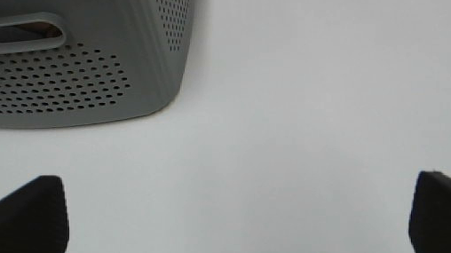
> The grey perforated basket at column 90, row 66: how far in front of the fingers, along the direction the hand points (millimeters)? Just the number.
265
> On which side, left or right, of the fingers is the grey perforated basket at column 90, row 66?
left
